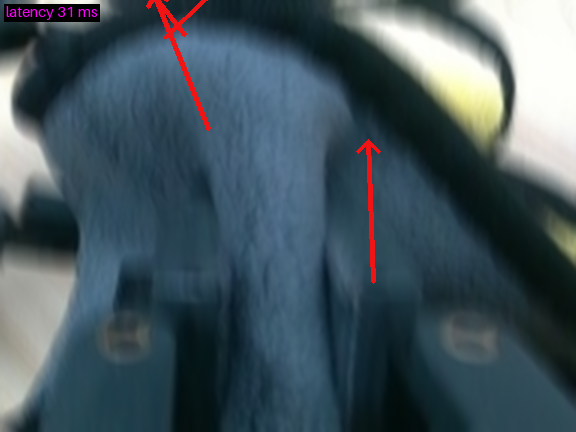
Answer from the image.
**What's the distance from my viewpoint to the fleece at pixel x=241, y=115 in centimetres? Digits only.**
9.2

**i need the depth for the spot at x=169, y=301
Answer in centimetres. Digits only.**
7.3

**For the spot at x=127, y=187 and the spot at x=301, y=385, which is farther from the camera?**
spot at x=127, y=187

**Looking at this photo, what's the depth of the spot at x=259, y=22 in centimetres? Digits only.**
9.7

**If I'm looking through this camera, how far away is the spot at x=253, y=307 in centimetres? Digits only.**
8.2

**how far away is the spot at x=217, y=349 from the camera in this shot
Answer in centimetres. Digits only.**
7.5

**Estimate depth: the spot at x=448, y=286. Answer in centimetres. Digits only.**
11.5

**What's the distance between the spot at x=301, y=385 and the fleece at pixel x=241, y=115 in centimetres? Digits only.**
3.8

